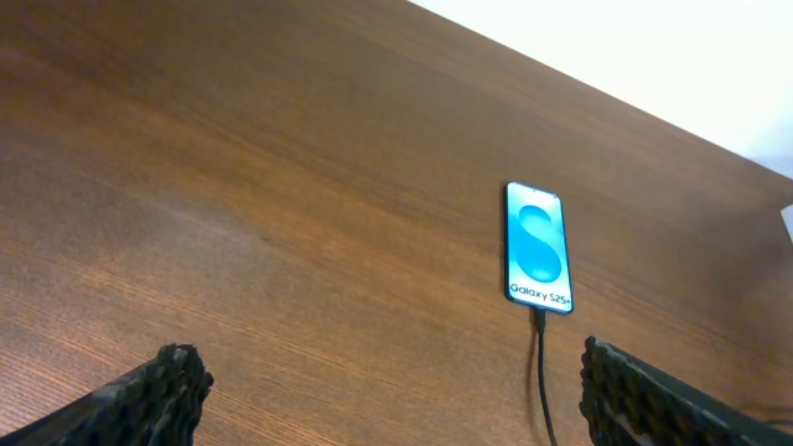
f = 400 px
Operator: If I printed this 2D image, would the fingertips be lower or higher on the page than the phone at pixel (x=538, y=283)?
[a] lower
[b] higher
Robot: [a]
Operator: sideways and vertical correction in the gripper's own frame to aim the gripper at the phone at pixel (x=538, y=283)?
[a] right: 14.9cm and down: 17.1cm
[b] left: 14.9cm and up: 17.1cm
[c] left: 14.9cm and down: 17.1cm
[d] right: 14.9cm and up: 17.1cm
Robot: [a]
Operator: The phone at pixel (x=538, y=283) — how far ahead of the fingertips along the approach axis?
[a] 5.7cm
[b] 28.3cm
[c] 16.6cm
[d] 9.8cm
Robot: [b]
